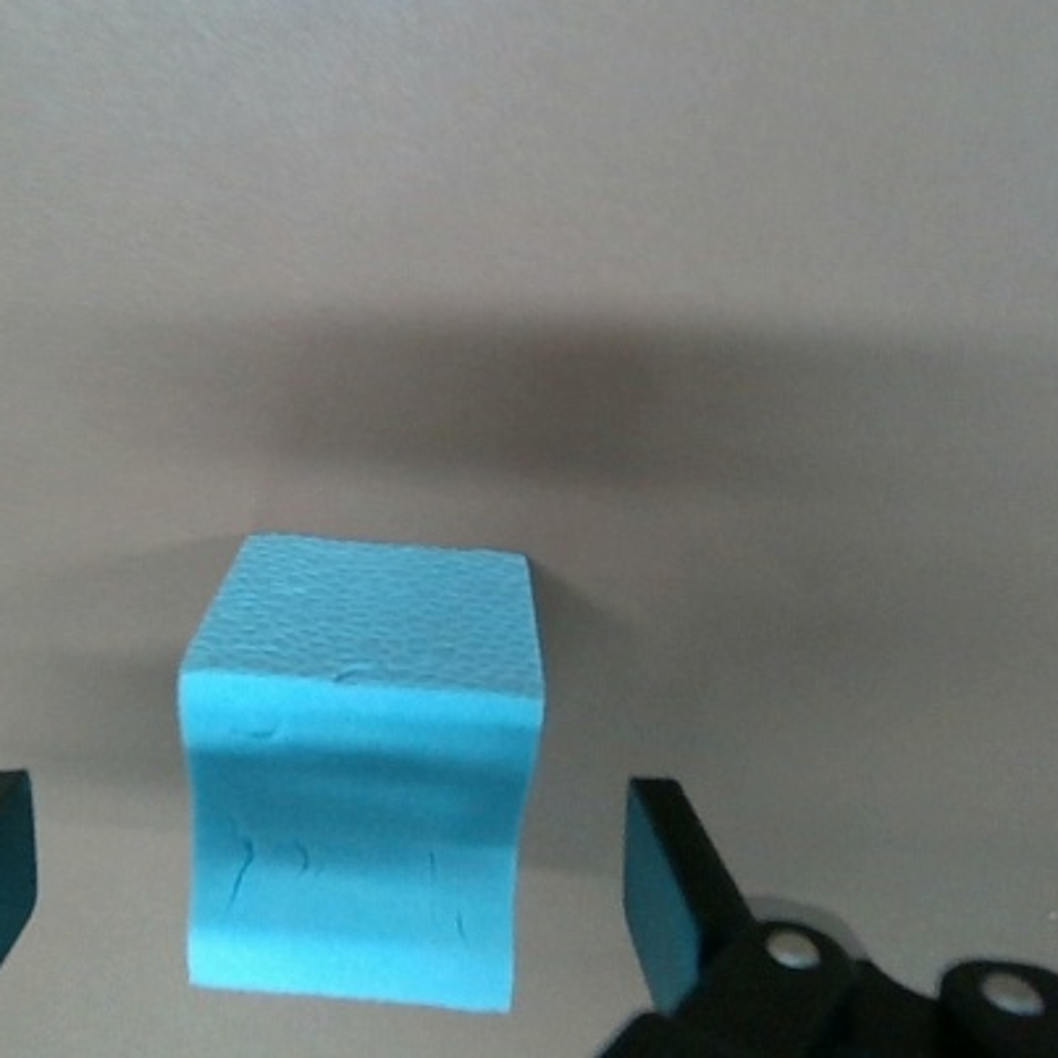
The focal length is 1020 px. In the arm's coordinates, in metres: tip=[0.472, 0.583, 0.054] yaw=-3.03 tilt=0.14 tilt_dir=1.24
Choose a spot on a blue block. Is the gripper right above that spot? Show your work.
Blue block: at (360, 678)
Where the gripper would land: (344, 770)
Error right in the picture ≈ 0.003 m
Error up in the picture ≈ 0.016 m
Picture right, in the arm's axes = (cos(yaw), sin(yaw)) = (cos(-3.03), sin(-3.03)) = (-0.994, -0.111)
Picture up, in the arm's axes = (-sin(yaw), cos(yaw)) = (0.111, -0.994)
Move = error right × picture right + error up × picture up = 0.003 × (-0.994, -0.111) + 0.016 × (0.111, -0.994) = (-0.001, -0.016) m
Goal = tip + move = (0.472, 0.583) + (-0.001, -0.016) = (0.471, 0.567) m
Distance to move = √((-0.001)² + (-0.016)²) = 0.016 m
Lined up (within 0.02 m)? 0.016 < 0.02, so yes
